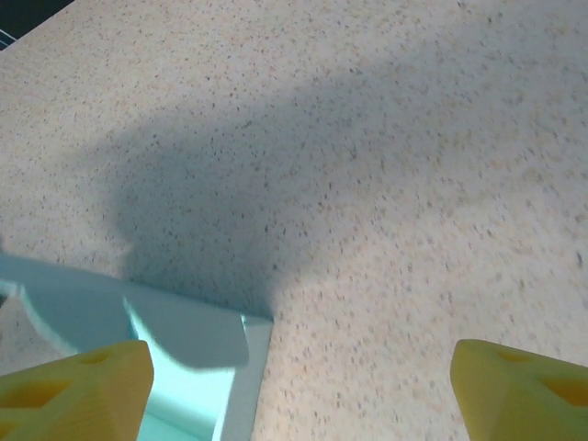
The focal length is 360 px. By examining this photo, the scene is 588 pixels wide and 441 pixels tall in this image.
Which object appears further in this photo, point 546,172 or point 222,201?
point 222,201

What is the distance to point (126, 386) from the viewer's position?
0.081 metres

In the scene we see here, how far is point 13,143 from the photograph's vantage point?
1.517 ft

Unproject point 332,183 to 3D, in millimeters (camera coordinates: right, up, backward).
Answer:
(28, 31, -271)

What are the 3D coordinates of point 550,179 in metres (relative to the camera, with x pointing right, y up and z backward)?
(0.154, 0.027, -0.214)

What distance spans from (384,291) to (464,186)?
3.41 inches

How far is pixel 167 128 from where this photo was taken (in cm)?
35.4

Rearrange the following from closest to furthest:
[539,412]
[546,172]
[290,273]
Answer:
[539,412] → [546,172] → [290,273]

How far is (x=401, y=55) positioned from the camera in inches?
10.59

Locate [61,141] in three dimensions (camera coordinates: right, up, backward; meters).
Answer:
(-0.277, 0.097, -0.422)

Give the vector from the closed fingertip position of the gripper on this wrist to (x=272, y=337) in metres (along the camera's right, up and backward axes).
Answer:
(-0.018, -0.049, -0.173)

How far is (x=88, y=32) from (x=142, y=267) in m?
0.323

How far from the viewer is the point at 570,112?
21.7 cm

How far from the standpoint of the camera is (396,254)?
24.2 centimetres

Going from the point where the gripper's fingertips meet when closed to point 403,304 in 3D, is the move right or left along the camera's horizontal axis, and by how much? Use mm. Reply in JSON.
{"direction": "right", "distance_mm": 69}

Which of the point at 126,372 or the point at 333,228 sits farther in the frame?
the point at 333,228

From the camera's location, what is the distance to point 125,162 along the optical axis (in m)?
0.369

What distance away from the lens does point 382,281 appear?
243 mm

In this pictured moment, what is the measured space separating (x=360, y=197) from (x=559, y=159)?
4.82 inches

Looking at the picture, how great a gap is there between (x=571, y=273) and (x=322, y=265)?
15.0 cm

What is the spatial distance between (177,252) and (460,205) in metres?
0.231

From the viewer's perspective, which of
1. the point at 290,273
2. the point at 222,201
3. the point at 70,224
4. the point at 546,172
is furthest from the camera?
the point at 70,224

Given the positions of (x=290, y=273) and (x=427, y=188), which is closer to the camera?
(x=427, y=188)

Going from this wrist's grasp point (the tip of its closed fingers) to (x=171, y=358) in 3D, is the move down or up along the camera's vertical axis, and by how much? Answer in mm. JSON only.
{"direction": "down", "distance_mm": 24}

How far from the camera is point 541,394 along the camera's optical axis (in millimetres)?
63

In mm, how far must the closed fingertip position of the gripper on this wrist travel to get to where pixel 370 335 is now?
159

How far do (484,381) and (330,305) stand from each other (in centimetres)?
17.8
